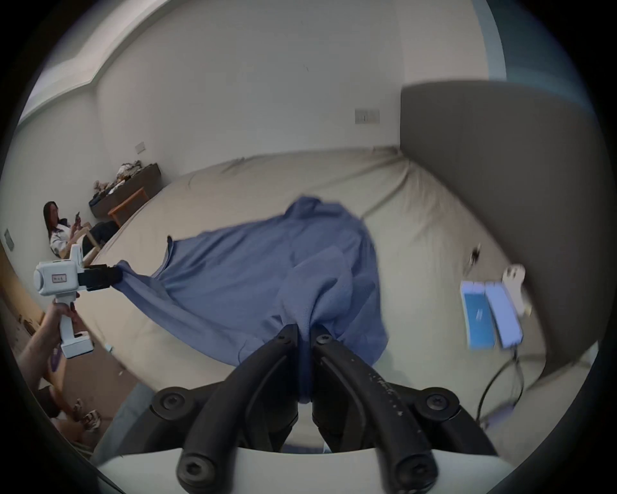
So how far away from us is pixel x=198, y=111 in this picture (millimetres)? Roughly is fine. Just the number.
1027
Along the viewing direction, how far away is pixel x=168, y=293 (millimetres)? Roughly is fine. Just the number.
345
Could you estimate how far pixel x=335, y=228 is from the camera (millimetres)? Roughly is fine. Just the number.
463
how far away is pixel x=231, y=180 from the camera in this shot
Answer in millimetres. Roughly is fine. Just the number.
954
